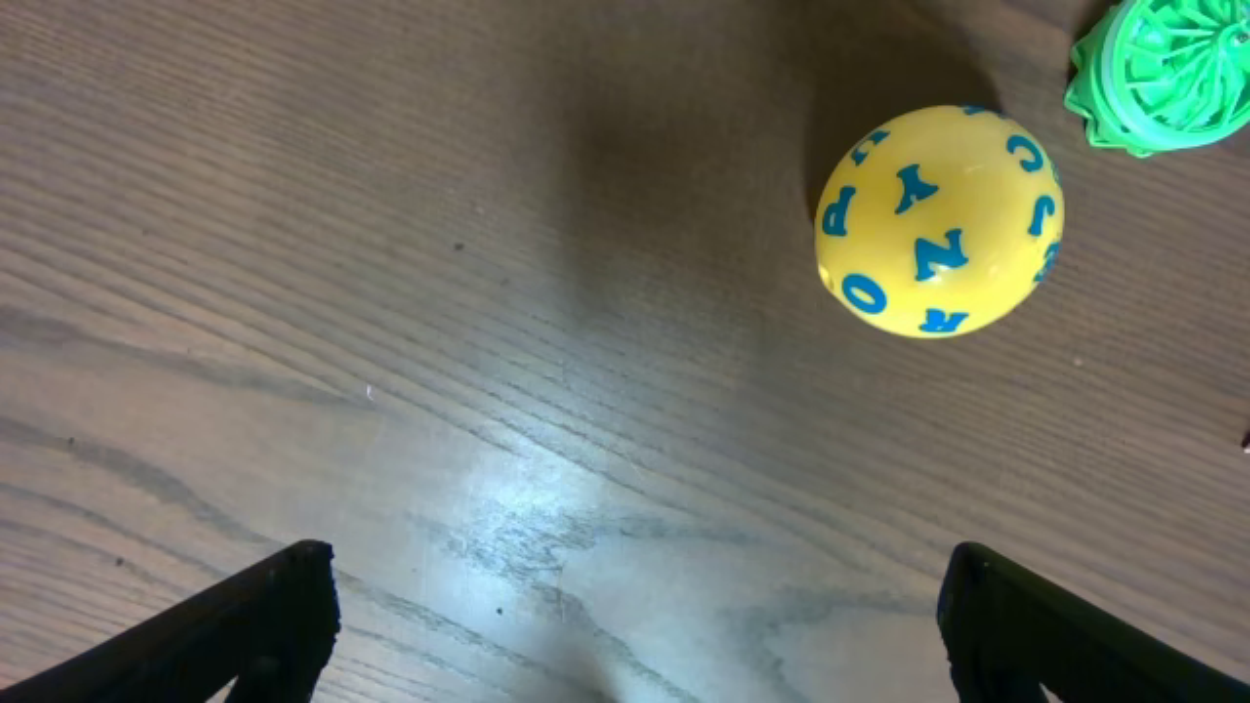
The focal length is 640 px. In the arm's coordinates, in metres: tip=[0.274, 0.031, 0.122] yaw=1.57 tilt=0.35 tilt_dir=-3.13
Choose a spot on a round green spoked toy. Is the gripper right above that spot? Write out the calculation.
Round green spoked toy: at (1161, 86)
Spot straight below the gripper: (627, 409)
Error right in the picture ≈ 0.160 m
Error up in the picture ≈ 0.106 m
Picture right, in the arm's axes = (cos(yaw), sin(yaw)) = (cos(1.57), sin(1.57)) = (0.001, 1.000)
Picture up, in the arm's axes = (-sin(yaw), cos(yaw)) = (-1.000, 0.001)
Move = error right × picture right + error up × picture up = 0.160 × (0.001, 1.000) + 0.106 × (-1.000, 0.001) = (-0.106, 0.160) m
Goal = tip + move = (0.274, 0.031) + (-0.106, 0.160) = (0.168, 0.191) m
Length of the move = √((-0.106)² + 0.160²) = 0.192 m
Lined up (within 0.02 m)? 0.192 ≥ 0.02, so no
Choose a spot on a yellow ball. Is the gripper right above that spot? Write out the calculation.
Yellow ball: at (940, 215)
Spot straight below the gripper: (627, 409)
Error right in the picture ≈ 0.078 m
Error up in the picture ≈ 0.062 m
Picture right, in the arm's axes = (cos(yaw), sin(yaw)) = (cos(1.57), sin(1.57)) = (0.001, 1.000)
Picture up, in the arm's axes = (-sin(yaw), cos(yaw)) = (-1.000, 0.001)
Move = error right × picture right + error up × picture up = 0.078 × (0.001, 1.000) + 0.062 × (-1.000, 0.001) = (-0.062, 0.078) m
Goal = tip + move = (0.274, 0.031) + (-0.062, 0.078) = (0.212, 0.109) m
Length of the move = √((-0.062)² + 0.078²) = 0.100 m
Lined up (within 0.02 m)? 0.100 ≥ 0.02, so no
